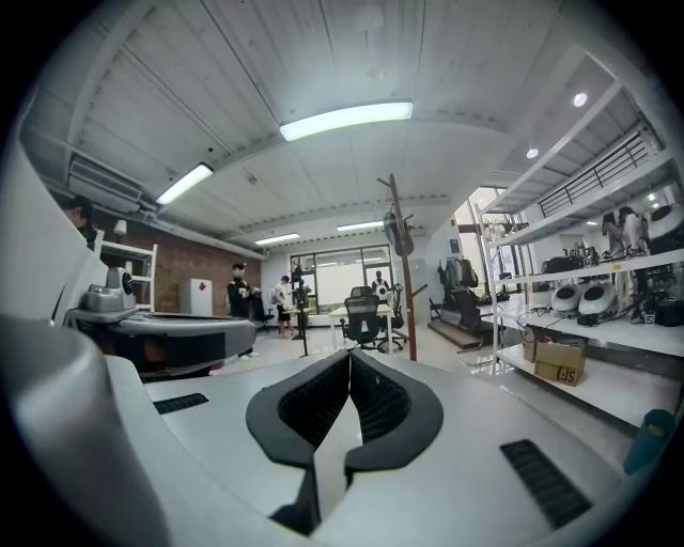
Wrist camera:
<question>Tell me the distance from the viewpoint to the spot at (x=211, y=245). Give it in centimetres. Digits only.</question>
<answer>331.7</answer>
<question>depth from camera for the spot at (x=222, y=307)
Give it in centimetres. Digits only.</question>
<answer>348.2</answer>
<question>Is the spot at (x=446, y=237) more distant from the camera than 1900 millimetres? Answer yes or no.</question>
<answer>yes</answer>
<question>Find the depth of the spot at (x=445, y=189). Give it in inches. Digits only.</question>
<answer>100.9</answer>
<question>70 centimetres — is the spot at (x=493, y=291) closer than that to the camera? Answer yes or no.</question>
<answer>no</answer>
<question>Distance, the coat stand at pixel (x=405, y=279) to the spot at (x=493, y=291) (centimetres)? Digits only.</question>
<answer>150.8</answer>
